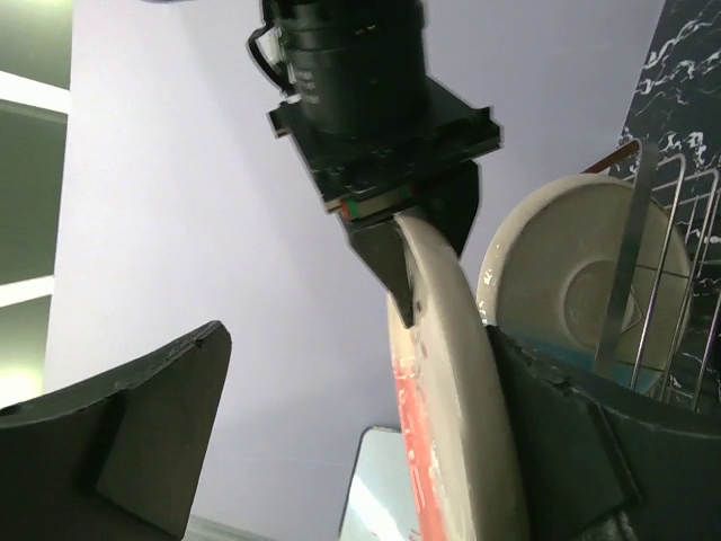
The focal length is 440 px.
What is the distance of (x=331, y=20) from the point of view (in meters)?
0.15

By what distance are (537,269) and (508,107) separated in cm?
43.8

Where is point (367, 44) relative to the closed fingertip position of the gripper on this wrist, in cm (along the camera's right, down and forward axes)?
(0.4, -10.1, 0.5)

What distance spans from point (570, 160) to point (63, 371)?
3.312ft

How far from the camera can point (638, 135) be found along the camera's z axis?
595 mm

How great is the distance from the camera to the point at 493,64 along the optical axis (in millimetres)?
667

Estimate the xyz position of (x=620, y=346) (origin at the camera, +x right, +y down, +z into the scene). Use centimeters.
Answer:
(20.6, 5.7, 34.7)

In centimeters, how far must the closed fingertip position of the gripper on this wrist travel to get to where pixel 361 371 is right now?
65.2

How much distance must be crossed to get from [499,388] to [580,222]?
0.26 m

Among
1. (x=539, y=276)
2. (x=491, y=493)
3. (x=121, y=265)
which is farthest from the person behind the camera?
(x=121, y=265)

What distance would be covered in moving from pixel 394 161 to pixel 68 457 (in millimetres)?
143

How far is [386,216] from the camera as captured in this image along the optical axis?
0.18 m

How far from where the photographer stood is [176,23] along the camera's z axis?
0.72 meters

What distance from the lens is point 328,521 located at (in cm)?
84.7

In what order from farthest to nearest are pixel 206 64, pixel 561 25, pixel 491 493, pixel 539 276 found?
pixel 206 64 → pixel 561 25 → pixel 539 276 → pixel 491 493

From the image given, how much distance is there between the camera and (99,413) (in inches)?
2.92

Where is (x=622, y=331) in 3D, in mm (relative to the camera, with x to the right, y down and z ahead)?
(207, 45, 346)

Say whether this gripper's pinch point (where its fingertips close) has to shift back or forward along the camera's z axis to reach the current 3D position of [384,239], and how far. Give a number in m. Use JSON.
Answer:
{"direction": "forward", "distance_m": 0.039}

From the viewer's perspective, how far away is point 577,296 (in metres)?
0.34

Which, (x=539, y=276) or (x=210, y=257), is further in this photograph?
(x=210, y=257)

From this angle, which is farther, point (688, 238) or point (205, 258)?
point (205, 258)

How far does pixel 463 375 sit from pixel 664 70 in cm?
65.1

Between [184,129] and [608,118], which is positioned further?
[184,129]

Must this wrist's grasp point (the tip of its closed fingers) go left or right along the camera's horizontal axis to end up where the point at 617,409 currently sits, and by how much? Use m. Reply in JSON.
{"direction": "right", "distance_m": 0.047}

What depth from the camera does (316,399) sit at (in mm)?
805

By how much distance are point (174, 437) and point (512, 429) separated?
8.6 cm

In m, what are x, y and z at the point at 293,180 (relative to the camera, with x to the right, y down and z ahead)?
(-0.115, -0.157, 0.737)
